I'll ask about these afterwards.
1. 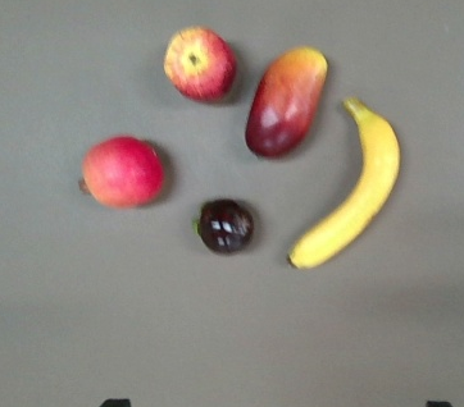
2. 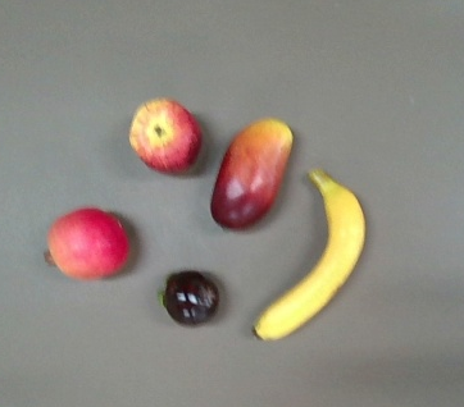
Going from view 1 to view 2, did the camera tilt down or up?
Up.
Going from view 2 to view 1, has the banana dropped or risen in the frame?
Risen.
